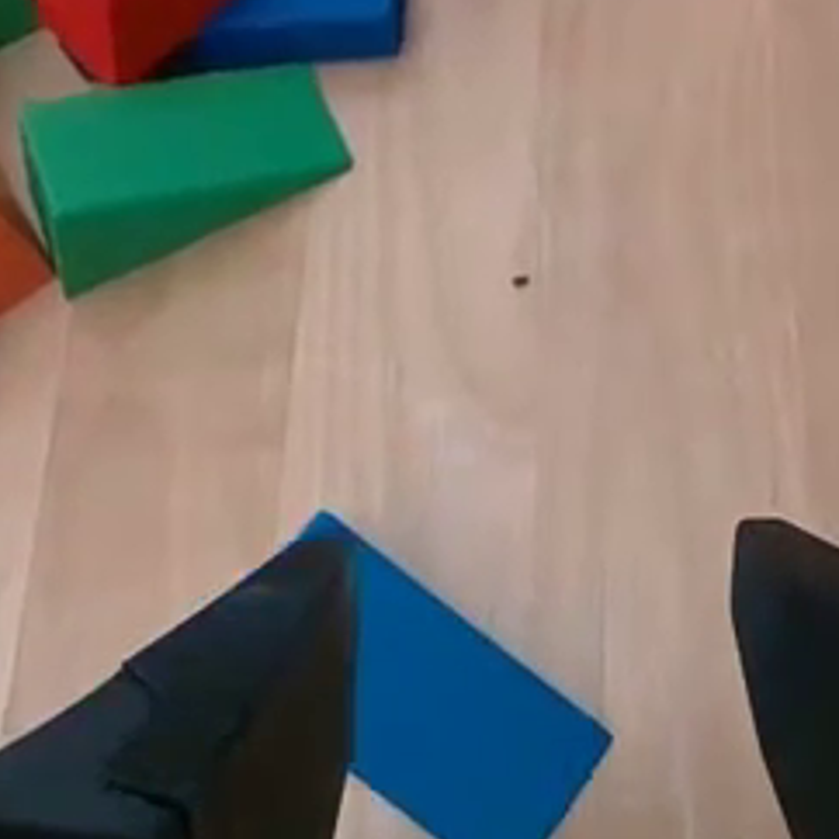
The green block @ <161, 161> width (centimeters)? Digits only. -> 3.2
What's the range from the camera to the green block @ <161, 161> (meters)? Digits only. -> 0.217
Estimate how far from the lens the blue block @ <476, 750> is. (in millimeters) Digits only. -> 177
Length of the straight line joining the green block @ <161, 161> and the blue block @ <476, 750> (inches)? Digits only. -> 4.9
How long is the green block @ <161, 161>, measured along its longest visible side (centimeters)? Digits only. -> 6.1
